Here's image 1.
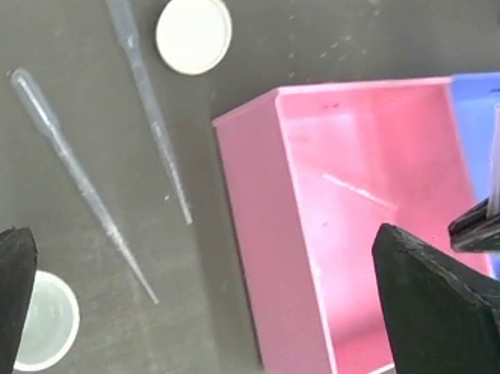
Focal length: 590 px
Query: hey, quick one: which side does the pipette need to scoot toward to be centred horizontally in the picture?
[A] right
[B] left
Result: A
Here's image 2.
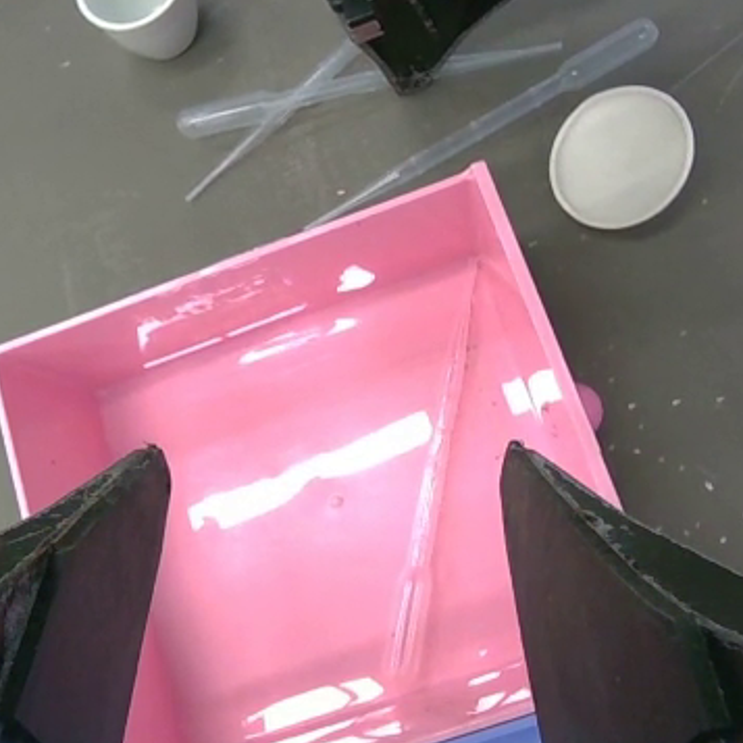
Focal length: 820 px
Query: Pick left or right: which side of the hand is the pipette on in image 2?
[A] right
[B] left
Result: A
